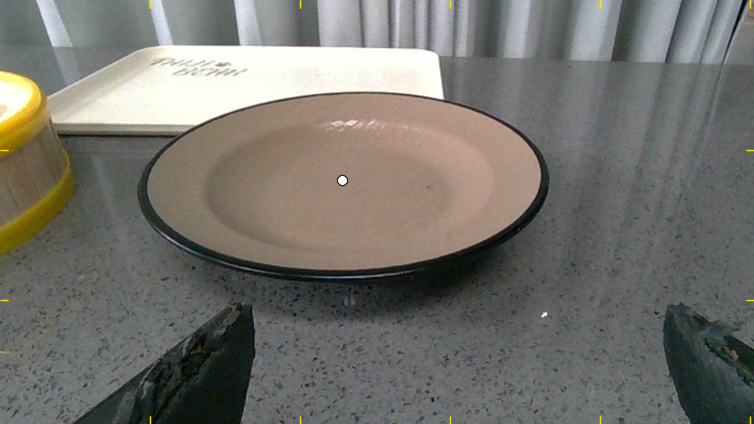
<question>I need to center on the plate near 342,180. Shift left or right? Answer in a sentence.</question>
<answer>With the gripper as reference, the plate near 342,180 sits to the left.</answer>
